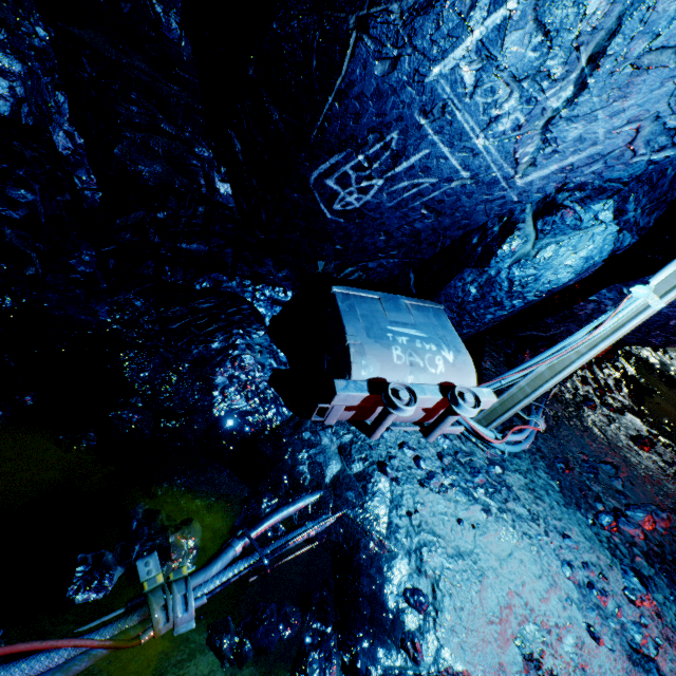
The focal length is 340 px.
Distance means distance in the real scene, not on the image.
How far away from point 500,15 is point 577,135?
104 centimetres

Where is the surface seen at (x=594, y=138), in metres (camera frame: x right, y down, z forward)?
(1.76, -1.37, 2.32)

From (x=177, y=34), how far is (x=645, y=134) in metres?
3.39

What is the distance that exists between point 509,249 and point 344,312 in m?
1.62

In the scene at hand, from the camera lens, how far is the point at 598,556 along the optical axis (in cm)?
305

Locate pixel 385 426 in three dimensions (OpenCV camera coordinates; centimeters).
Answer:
(39, 74, 283)

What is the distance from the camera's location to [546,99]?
6.90 feet

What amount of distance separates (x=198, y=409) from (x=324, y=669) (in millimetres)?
1690

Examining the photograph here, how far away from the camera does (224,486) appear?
2275mm

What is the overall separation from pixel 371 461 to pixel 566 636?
1763 mm

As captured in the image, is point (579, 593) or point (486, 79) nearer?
point (486, 79)

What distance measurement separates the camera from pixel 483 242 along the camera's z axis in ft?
10.6

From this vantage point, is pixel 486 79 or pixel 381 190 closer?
pixel 486 79

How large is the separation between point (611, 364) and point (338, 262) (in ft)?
24.0

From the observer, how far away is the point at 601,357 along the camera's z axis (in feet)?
23.5

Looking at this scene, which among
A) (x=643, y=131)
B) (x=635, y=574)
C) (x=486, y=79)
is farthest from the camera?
(x=635, y=574)

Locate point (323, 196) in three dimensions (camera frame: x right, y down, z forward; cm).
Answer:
(-13, -124, 297)

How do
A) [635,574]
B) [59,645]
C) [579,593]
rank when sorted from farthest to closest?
[635,574] → [579,593] → [59,645]

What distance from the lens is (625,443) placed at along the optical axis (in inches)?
205

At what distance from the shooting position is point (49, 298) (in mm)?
2383

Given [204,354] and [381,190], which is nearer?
[204,354]

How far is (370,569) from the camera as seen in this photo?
220 cm

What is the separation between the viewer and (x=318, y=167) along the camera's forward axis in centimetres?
267
